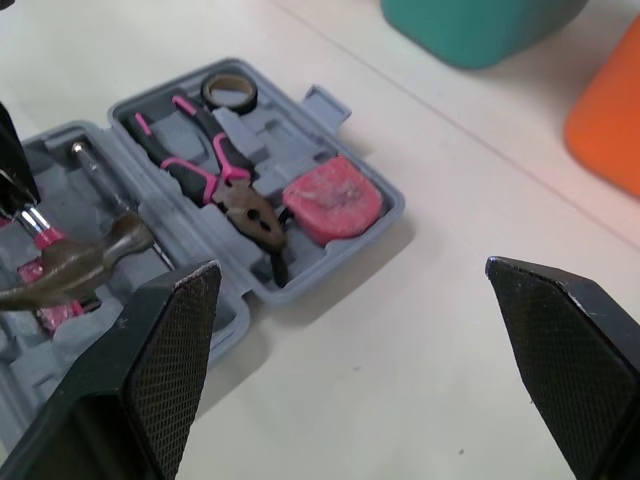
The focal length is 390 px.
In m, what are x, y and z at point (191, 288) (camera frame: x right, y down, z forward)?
(-0.028, 0.010, 0.083)

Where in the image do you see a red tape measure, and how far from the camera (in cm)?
(331,197), 25.2 cm

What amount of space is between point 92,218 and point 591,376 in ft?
0.864

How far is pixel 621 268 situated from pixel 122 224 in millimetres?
317

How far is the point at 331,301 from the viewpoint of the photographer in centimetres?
23.5

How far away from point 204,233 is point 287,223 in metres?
0.053

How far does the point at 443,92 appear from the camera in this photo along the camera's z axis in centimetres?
35.3

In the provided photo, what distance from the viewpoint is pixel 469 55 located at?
36.0 centimetres

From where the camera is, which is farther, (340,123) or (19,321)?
(340,123)

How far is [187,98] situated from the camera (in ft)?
0.971

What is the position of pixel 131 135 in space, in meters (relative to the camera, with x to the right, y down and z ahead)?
(-0.136, -0.077, 0.277)

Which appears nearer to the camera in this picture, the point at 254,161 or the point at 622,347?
the point at 622,347

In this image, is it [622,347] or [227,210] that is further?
[227,210]

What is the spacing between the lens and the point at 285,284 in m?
0.224

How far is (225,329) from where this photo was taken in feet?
0.665

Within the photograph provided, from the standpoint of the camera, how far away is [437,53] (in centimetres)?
37.2

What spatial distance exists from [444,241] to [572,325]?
7.90 inches

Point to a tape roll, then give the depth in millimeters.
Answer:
(228, 93), 313 millimeters

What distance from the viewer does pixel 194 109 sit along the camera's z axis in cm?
29.0
